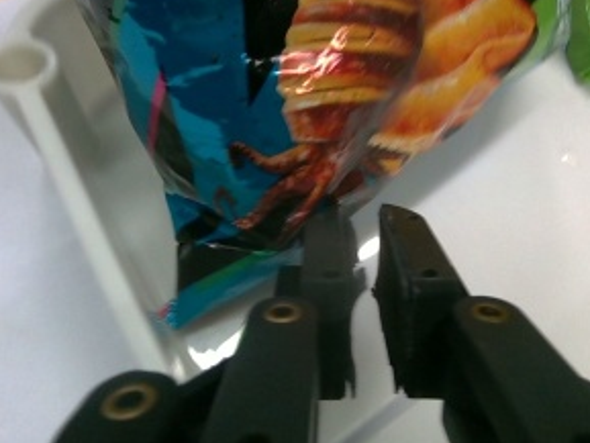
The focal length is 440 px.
Query: Pick the farther one: pixel (82, 305) or pixel (560, 121). Tell me briefly.
Result: That would be pixel (560, 121).
Query: Which one is more distant from the lens: pixel (143, 217) or pixel (274, 248)? Tell me briefly.
Result: Pixel (143, 217) is further away.
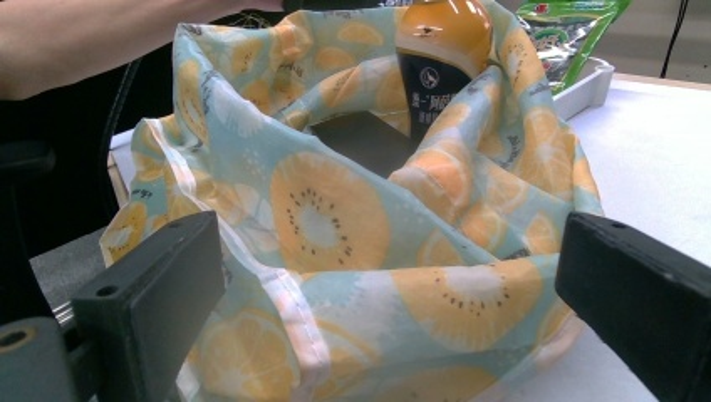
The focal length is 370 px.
Query: Pick the farther one: pixel (332, 260) or pixel (351, 42). Tell me briefly.
Result: That would be pixel (351, 42).
Query: Which one is more distant from the lens: pixel (612, 87) or pixel (661, 181)? Tell me briefly.
Result: Pixel (612, 87) is further away.
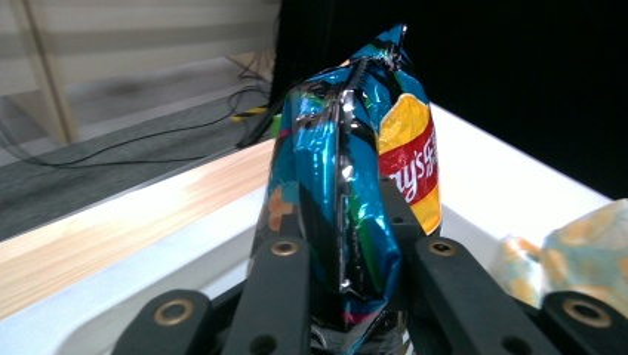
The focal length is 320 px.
Query: Pick the farther one: pixel (51, 188) or pixel (255, 49). Tell me briefly.
Result: That would be pixel (255, 49).
Query: Which one is more distant from the lens: pixel (436, 43) or pixel (517, 266)? Tell me briefly.
Result: Pixel (436, 43) is further away.
